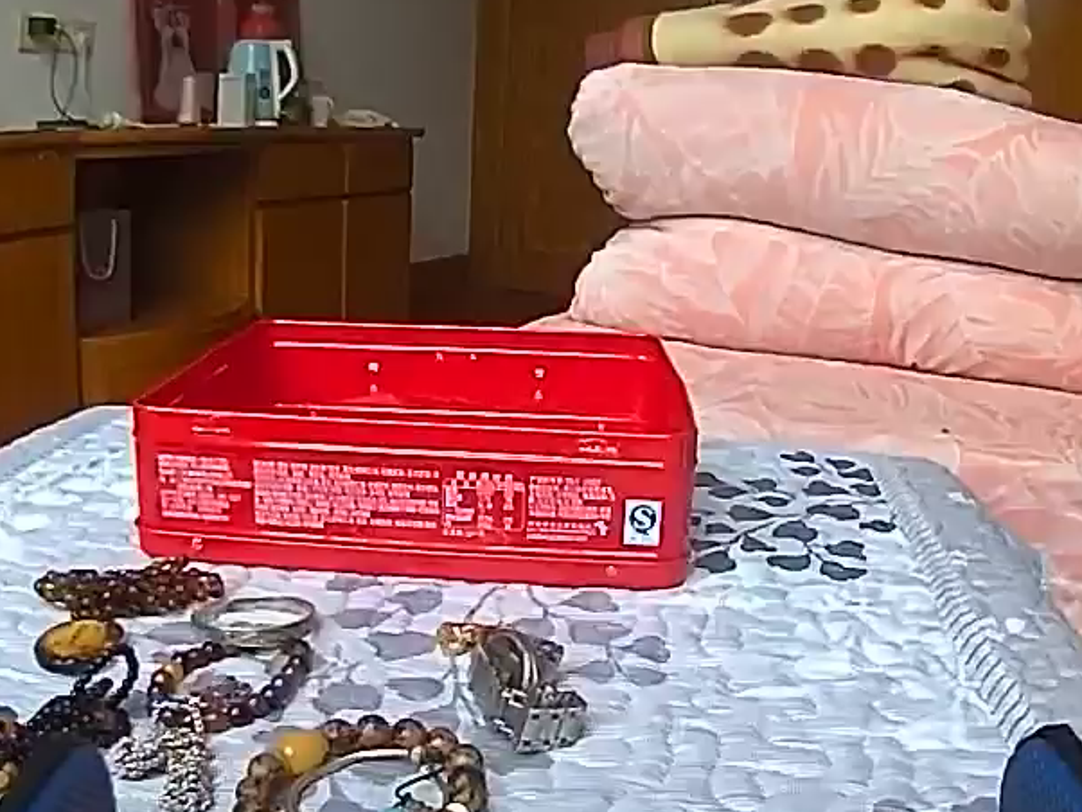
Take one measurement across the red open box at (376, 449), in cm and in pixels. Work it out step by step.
Physical span ~ 24.0 cm
Endpoints: (132, 437), (694, 465)
Span in the image = sqrt((694 - 132)**2 + (465 - 437)**2) = 563 px
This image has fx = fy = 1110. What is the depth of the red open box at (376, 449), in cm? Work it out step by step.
Depth = focal length * physical span / span in the image = 1110 * 24.0 / 563 = 47.3 cm
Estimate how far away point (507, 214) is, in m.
4.531
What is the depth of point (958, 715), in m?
0.362
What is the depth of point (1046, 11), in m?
3.146
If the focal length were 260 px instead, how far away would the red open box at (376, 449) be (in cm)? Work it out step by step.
Depth = focal length * physical span / span in the image = 260 * 24.0 / 563 = 11.1 cm
